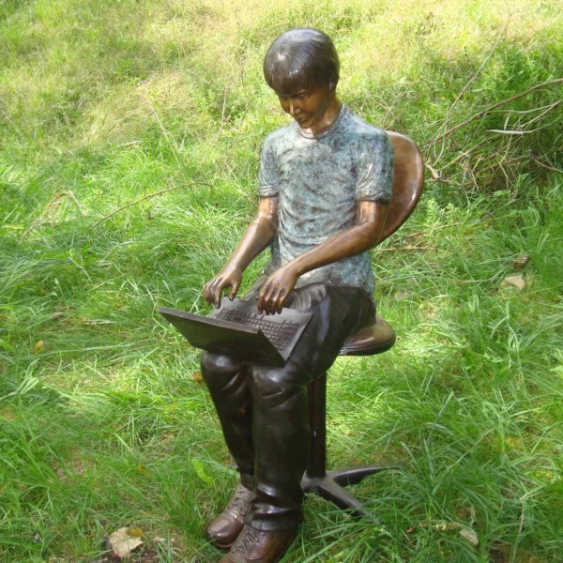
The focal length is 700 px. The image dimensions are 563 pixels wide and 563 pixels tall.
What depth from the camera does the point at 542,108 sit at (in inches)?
164

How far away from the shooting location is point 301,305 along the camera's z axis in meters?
2.32

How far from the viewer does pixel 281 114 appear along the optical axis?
5.52 metres

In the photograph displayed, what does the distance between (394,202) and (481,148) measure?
234 cm

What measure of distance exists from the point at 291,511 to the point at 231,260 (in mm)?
875

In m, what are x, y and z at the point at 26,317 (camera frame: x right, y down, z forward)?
(-1.53, 0.22, 4.20)

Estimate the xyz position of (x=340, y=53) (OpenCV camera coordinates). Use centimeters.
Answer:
(50, -193, 592)

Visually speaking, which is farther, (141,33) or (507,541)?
(141,33)

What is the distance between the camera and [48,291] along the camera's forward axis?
14.6 feet

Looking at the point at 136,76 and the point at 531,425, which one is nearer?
the point at 531,425

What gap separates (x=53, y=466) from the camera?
10.4ft

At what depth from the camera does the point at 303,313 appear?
2.28m

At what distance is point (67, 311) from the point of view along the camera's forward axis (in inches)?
169

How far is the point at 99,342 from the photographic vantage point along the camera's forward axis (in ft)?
13.1

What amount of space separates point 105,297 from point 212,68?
296 centimetres

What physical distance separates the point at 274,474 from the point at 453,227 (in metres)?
2.54

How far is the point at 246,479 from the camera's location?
2.59 m

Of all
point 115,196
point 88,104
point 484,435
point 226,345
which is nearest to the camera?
point 226,345

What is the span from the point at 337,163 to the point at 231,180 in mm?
2946

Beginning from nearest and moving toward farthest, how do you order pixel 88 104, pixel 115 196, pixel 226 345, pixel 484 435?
pixel 226 345 < pixel 484 435 < pixel 115 196 < pixel 88 104

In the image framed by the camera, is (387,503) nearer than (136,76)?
Yes

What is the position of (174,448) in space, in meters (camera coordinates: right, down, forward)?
(-0.48, 0.76, 3.15)

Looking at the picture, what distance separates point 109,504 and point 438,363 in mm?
1638
